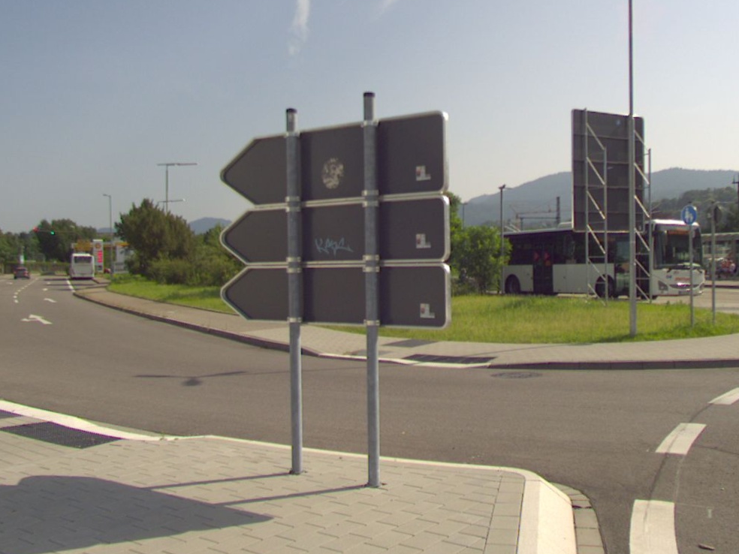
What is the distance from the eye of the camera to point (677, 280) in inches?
1059

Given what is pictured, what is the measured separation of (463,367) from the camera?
44.1 ft

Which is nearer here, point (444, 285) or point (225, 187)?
point (444, 285)

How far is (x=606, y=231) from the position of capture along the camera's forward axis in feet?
71.5

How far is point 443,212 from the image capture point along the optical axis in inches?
181

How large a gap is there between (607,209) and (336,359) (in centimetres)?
1076

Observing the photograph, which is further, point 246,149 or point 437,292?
point 246,149

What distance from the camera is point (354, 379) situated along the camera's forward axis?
12.4m

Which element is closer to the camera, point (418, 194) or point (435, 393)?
point (418, 194)

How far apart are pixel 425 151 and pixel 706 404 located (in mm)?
6433

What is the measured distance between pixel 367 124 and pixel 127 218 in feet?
244

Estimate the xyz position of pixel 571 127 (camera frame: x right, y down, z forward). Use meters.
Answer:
(6.08, -4.37, 22.31)

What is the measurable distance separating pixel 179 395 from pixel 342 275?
6.63 meters

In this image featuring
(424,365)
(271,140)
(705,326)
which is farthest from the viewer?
(705,326)

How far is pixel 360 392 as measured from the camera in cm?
1100

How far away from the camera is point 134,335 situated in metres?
22.6

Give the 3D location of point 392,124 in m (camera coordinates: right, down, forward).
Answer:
(0.15, -0.98, 4.89)

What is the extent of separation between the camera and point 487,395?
10393 millimetres

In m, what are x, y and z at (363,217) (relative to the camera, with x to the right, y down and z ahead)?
(-0.04, -0.38, 4.94)

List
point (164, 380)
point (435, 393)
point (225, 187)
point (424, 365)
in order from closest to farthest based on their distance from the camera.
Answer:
point (225, 187), point (435, 393), point (164, 380), point (424, 365)

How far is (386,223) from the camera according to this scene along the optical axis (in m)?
4.88

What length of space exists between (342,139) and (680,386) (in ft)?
25.1

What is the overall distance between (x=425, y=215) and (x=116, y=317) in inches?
1132
